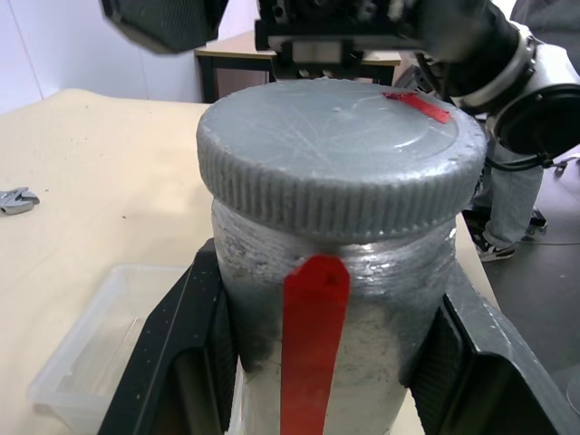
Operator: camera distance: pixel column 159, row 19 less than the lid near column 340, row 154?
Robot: No
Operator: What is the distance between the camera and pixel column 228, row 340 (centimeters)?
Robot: Around 7.0 centimeters
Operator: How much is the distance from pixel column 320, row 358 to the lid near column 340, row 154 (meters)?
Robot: Around 0.035 meters
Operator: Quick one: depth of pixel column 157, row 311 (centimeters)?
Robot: Around 6.4 centimeters
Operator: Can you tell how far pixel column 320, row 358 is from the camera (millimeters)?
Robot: Around 62 millimeters
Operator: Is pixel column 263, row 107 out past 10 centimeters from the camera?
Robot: No
